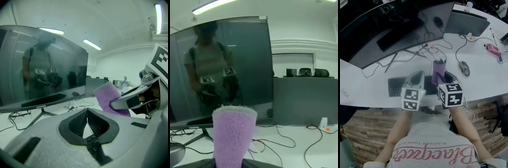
Prompt: What's farther from the viewpoint: the fuzzy purple cloth @ (232, 140) or the spot at pixel (222, 37)?
Response: The spot at pixel (222, 37) is farther.

Prompt: the spot at pixel (239, 125) or the spot at pixel (189, 71) nearer to camera
Response: The nearer one is the spot at pixel (239, 125).

Prompt: Estimate the distance that separates the spot at pixel (189, 71) and the fuzzy purple cloth @ (232, 140). I need it in centimeters.
Response: Straight line: 28.2cm.

Prompt: depth from camera for the spot at pixel (190, 118)
I need it in centimeters.
Response: 27.4cm.

Prompt: Report the depth value at the spot at pixel (301, 69). I need it in centimeters.
Response: Around 257.4cm.

Prompt: Tell me the distance from the camera to the spot at pixel (283, 61). I need it in centimeters.
Response: It's about 380.5cm away.

Prompt: does the camera sit more than 700cm from the spot at pixel (283, 61)
Reply YES or NO.
Response: NO

